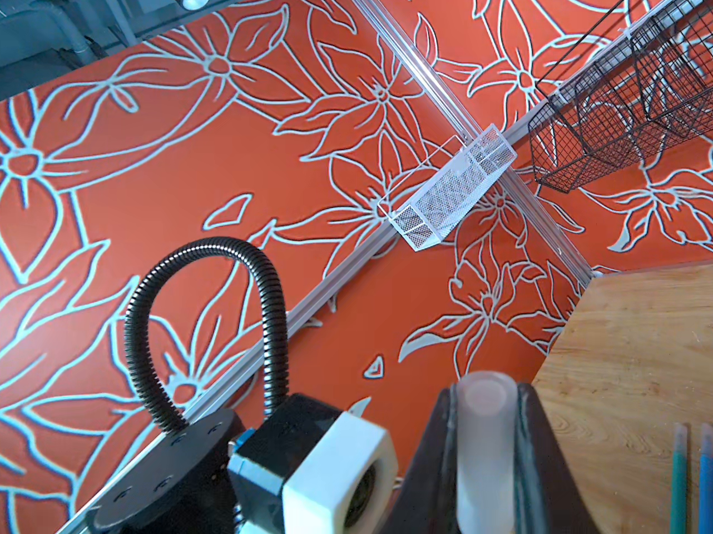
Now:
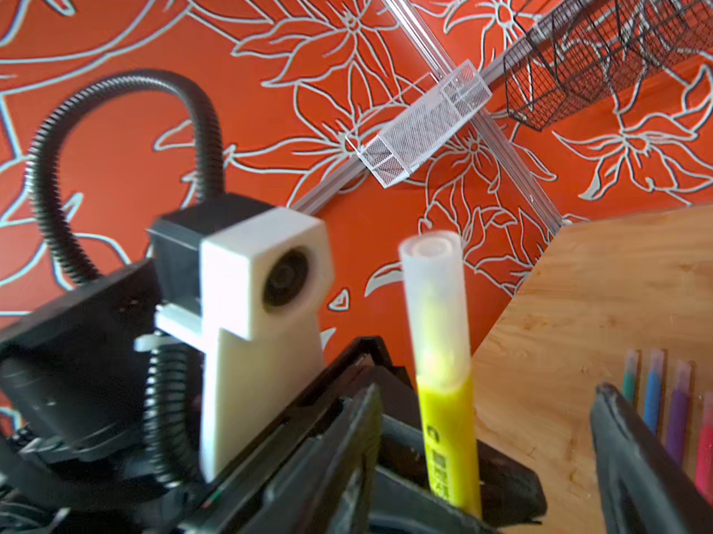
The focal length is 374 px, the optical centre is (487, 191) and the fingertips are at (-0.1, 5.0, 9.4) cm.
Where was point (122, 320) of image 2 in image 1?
[213, 487]
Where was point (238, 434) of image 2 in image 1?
out of view
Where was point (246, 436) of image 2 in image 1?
out of view
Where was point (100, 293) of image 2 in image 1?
[192, 470]
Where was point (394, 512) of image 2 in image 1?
out of view
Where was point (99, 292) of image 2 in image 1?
[191, 468]
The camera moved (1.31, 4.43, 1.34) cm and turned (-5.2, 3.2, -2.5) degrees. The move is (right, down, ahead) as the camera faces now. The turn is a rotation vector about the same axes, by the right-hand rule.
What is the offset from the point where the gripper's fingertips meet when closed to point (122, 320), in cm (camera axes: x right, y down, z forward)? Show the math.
Match in image 1: (213, 487)
Lens distortion: small, but non-square pixels can throw off triangulation
Depth ~ 15.3 cm
Right of the camera ~ -14.9 cm
Down from the camera ~ 5.0 cm
Offset = (right, down, depth) - fingertips = (-14.9, 5.0, 15.3) - (-0.1, 5.0, 9.4) = (-14.8, 0.0, 5.9) cm
Between the fingers? no
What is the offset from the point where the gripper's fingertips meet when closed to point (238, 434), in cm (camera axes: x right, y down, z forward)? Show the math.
Match in image 1: out of view, so can't triangulate
Depth ~ 13.0 cm
Right of the camera ~ -8.7 cm
Down from the camera ~ 7.9 cm
Offset = (right, down, depth) - fingertips = (-8.7, 7.9, 13.0) - (-0.1, 5.0, 9.4) = (-8.6, 2.9, 3.6) cm
Between the fingers? no
